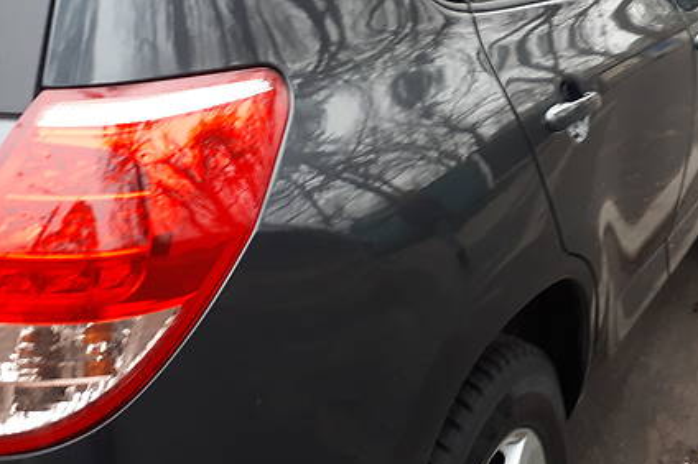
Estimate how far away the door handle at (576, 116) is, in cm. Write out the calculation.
Endpoints: (593, 91), (573, 141)
Real span ≈ 8.6 cm
Span in pixels = √((593 − 573)² + (141 − 91)²) = 54 px
Focal length ≈ 1030 px
Depth = focal length × real span ÷ span in pixels = 1030 × 8.6 ÷ 54 = 164.0 cm
